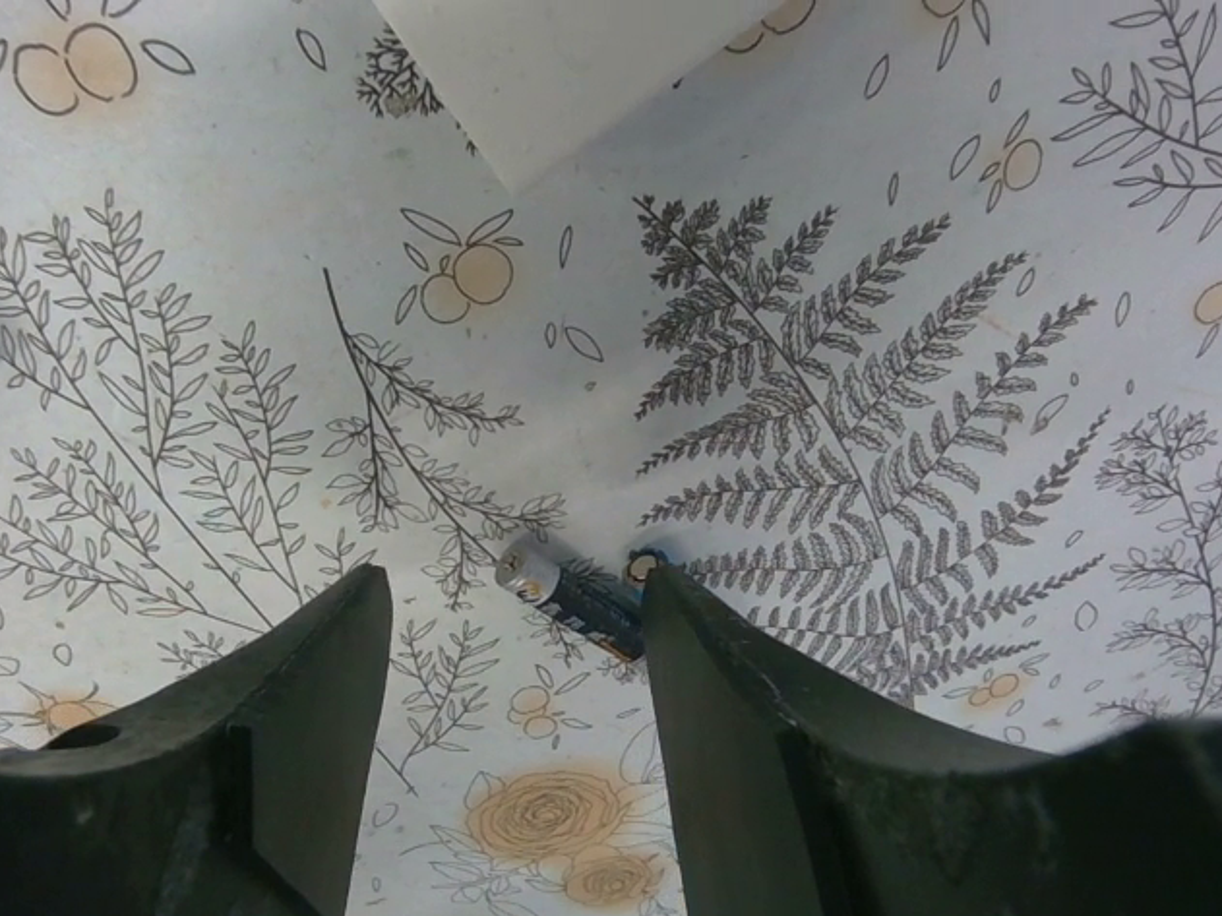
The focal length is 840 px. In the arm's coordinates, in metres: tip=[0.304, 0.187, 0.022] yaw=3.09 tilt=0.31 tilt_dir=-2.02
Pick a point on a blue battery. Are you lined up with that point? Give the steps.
Blue battery: at (578, 597)
Going straight down, the gripper lands at: (503, 512)
Offset right in the picture ~ 0.015 m
Offset up in the picture ~ -0.020 m
Picture right, in the arm's axes = (cos(yaw), sin(yaw)) = (cos(3.09), sin(3.09)) = (-0.999, 0.052)
Picture up, in the arm's axes = (-sin(yaw), cos(yaw)) = (-0.052, -0.999)
Move = offset right * picture right + offset up * picture up = 0.015 * (-0.999, 0.052) + (-0.020) * (-0.052, -0.999) = (-0.014, 0.021) m
Target = tip + move = (0.304, 0.187) + (-0.014, 0.021) = (0.290, 0.208) m
Distance to move = sqrt((-0.014)**2 + 0.021**2) = 0.025 m
Lined up (within 0.02 m)? 0.025 >= 0.02, so no
